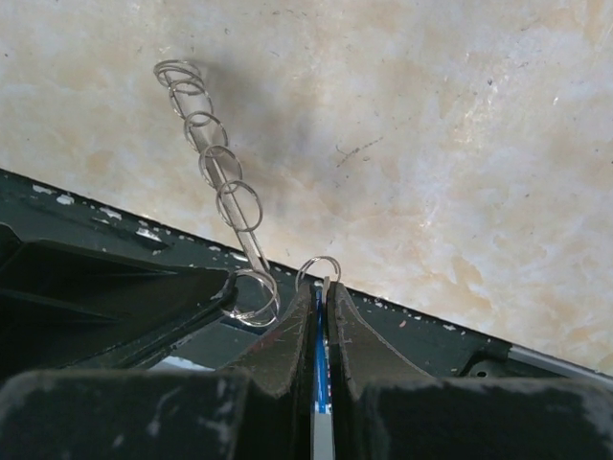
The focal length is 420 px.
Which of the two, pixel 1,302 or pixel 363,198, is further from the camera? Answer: pixel 363,198
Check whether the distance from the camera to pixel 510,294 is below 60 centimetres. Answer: Yes
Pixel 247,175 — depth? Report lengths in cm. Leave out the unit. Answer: 26.4
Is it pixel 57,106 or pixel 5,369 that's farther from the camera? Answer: pixel 57,106
